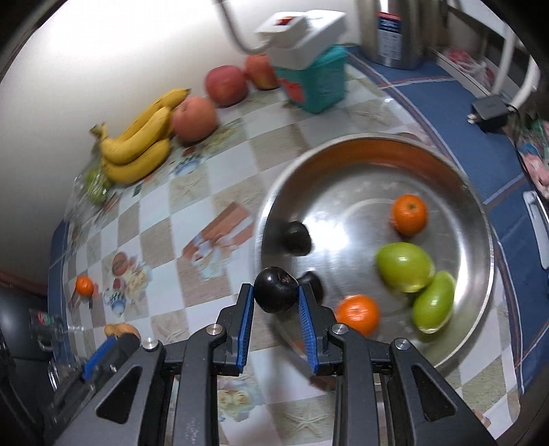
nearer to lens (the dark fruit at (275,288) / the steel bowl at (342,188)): The dark fruit
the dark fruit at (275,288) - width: 0.026 m
